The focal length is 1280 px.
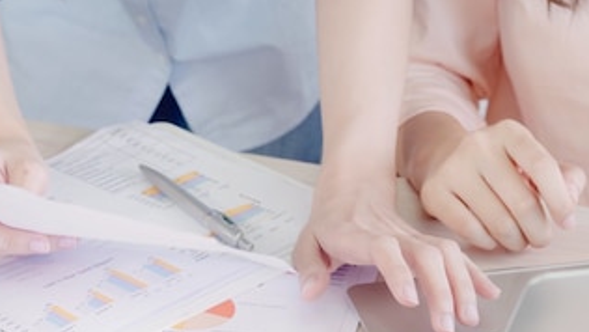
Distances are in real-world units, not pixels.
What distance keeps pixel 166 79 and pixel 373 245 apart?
1.72 feet

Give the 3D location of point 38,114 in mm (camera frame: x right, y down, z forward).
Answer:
(-285, -57, 1411)

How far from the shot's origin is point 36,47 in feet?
4.46

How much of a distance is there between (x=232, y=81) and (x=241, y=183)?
0.33 meters

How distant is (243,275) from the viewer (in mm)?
884

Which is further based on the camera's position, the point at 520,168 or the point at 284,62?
the point at 284,62

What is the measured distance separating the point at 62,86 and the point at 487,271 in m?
0.61

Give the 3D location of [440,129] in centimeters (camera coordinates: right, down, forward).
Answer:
(12, -3, 110)

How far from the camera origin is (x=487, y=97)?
4.29 feet

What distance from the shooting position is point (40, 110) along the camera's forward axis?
1406mm

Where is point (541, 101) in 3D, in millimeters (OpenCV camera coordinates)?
(230, -60, 1203)

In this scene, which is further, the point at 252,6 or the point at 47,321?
the point at 252,6

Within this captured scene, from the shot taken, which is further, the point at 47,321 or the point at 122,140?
the point at 122,140

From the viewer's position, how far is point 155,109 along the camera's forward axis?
136cm

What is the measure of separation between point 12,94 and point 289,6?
341 mm

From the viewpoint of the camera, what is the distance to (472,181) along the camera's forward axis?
943 millimetres

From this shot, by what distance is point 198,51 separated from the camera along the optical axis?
1307 mm

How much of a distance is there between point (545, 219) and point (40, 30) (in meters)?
0.64

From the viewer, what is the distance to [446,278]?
818 millimetres

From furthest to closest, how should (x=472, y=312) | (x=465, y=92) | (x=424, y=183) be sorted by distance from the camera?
(x=465, y=92), (x=424, y=183), (x=472, y=312)

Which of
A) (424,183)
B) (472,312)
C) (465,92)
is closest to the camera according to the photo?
(472,312)

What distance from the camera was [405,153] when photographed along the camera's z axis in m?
1.11

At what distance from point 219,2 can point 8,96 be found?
0.96ft
